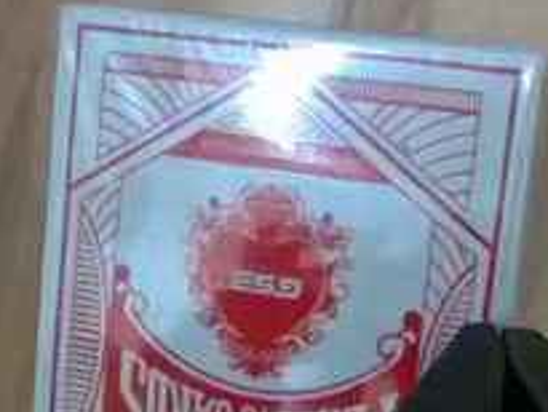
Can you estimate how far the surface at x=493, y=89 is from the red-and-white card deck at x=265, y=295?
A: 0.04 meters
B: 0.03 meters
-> A
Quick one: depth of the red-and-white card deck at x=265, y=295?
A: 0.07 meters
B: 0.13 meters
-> B
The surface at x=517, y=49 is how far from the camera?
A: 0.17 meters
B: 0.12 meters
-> B
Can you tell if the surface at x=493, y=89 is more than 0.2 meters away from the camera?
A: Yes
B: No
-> B
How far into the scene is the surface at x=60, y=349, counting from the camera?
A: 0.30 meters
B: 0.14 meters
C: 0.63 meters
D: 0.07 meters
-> B
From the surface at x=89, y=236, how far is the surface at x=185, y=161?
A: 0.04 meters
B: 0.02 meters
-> B
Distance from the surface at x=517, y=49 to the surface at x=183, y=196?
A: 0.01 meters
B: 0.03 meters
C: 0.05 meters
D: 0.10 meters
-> C
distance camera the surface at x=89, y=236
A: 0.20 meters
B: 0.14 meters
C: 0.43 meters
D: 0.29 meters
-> B
